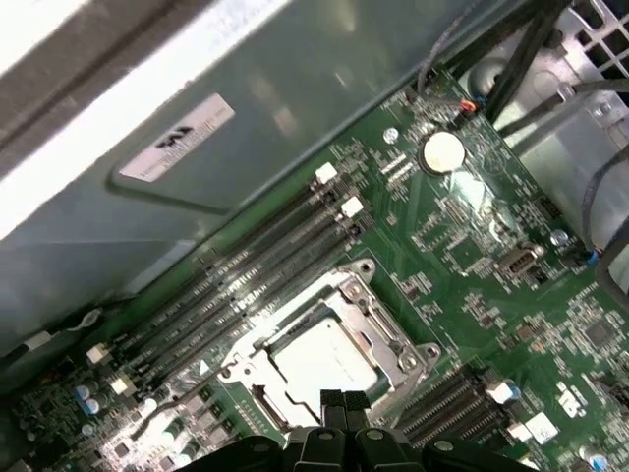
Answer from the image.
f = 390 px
Query: Work out how far the surface at (198, 187) is from the camera's viewpoint. Round it.
Result: About 14 cm from the camera.
Query: Report the point-to-point distance between the surface at (438, 419) and the surface at (198, 187). Round it.
Result: Somewhere around 17 cm.
Query: How far away from the viewer does the surface at (217, 218) sit? Round it.
Result: Estimated at 19 cm.
Query: which is nearer, the surface at (270, 40) or the surface at (423, 329)
Result: The surface at (270, 40), I think.
Query: The surface at (462, 269) from the surface at (257, 328), distance? Round it.
Result: It's about 11 cm.
Query: Not the pixel distance, the real one: how far is the surface at (217, 218) from the surface at (270, 40)? Round it.
Result: Around 12 cm, point to point.
Query: Estimate depth: the surface at (438, 419). Round it.
Result: The camera is 20 cm from the surface at (438, 419).
Query: please estimate depth for the surface at (257, 328)
Round it.
Result: Looks like 21 cm.
